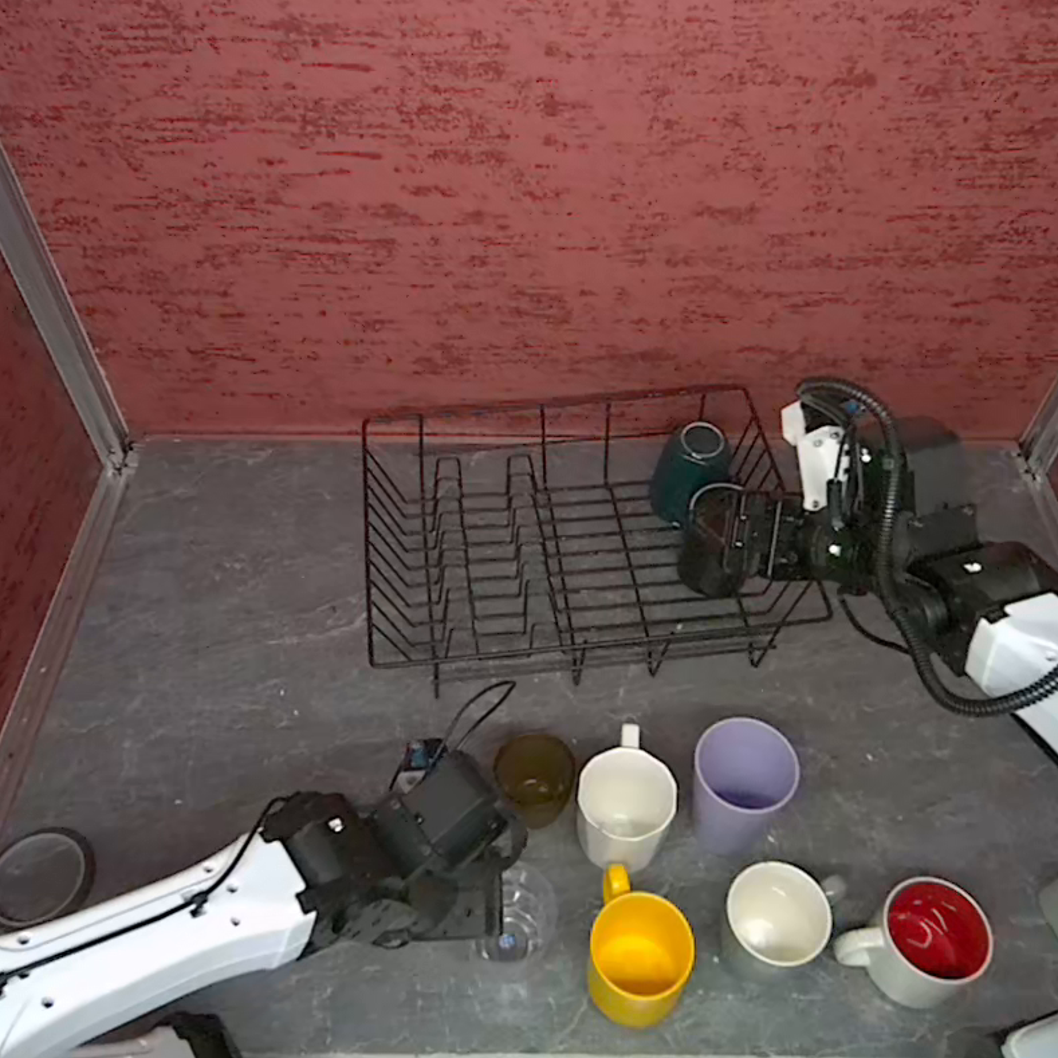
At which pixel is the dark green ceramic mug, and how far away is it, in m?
(699, 456), 1.050 m
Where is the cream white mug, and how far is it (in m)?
(774, 911), 0.827 m
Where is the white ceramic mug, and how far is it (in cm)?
(625, 794), 87.7 cm
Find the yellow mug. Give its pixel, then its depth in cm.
(641, 947), 83.3 cm
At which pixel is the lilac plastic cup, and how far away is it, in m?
(750, 767), 0.854 m
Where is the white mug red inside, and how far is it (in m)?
(932, 939), 0.836 m
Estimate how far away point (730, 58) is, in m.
0.89
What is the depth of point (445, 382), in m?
1.20
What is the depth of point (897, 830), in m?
0.93
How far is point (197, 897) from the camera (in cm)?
51.0
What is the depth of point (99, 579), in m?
1.12
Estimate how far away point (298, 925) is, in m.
0.53
